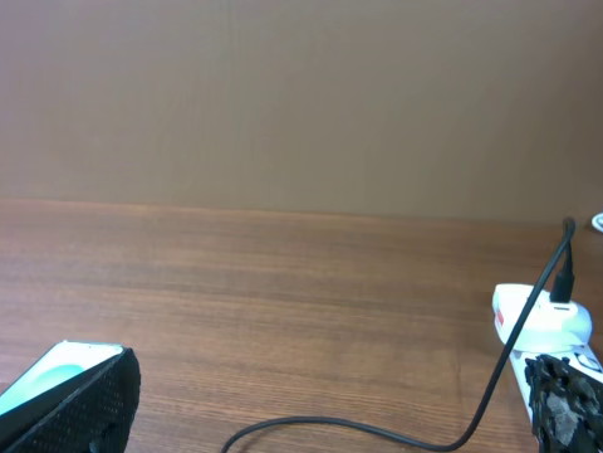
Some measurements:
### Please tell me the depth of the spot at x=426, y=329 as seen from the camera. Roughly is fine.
~15 inches

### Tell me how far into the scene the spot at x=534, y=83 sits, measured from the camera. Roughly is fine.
~20 inches

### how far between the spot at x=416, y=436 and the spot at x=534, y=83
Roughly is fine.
~18 inches

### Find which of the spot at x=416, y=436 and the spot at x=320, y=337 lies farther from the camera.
the spot at x=320, y=337

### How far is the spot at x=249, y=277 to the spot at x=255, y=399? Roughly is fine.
~7 inches

